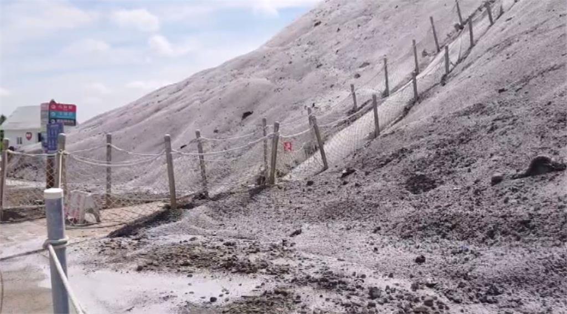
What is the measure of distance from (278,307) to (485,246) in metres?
2.24

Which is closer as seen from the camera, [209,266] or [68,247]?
[209,266]

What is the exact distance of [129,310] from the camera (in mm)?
5820

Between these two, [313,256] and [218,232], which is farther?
[218,232]

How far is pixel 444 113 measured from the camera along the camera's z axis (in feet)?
38.5

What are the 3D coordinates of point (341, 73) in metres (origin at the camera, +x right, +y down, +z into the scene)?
(2.23, -3.19, 24.05)

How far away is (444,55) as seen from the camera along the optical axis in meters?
16.1

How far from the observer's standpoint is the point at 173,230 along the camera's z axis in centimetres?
917

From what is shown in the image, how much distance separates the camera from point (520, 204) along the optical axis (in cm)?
679

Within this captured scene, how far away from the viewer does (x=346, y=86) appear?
2214cm

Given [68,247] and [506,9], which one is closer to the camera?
[68,247]

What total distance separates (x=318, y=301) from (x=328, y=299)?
91 millimetres

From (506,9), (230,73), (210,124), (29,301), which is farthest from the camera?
(230,73)

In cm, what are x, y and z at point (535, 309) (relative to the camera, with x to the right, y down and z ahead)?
(203, 123, 508)

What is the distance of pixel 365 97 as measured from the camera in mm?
18328

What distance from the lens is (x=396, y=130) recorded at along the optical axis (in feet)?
40.7

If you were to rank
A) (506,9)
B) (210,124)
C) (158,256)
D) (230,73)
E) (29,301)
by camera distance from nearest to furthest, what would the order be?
(29,301) < (158,256) < (506,9) < (210,124) < (230,73)

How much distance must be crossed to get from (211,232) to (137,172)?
12.7 m

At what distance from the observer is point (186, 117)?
26.2 meters

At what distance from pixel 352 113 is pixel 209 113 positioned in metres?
8.97

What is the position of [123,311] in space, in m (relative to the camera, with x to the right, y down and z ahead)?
(-1.48, 1.43, 5.82)

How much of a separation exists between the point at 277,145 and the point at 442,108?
3276 millimetres

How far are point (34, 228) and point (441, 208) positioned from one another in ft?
22.6
